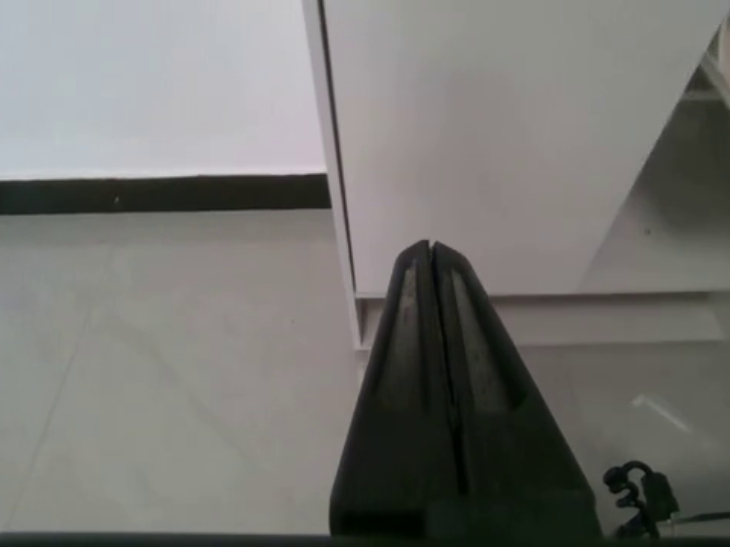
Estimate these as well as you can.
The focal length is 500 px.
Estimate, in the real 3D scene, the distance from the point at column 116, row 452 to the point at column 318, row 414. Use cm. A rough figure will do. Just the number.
26
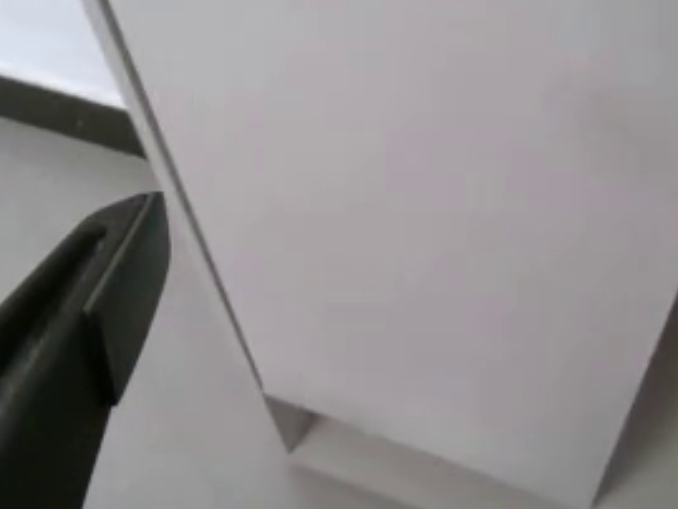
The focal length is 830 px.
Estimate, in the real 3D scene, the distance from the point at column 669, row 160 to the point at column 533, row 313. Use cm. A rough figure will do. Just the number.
13
